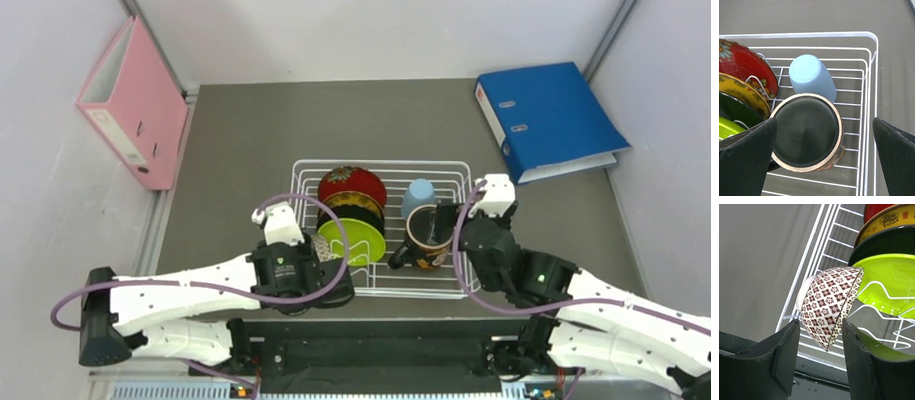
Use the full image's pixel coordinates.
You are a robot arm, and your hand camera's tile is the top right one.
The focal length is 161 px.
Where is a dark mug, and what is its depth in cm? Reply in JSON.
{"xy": [806, 130], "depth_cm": 19.7}
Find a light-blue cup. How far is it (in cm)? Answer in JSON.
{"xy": [811, 77], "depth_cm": 23.2}
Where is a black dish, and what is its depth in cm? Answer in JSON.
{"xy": [722, 110], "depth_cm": 26.6}
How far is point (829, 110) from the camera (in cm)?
20.1
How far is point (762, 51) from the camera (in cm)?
42.4
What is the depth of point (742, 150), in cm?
8.7
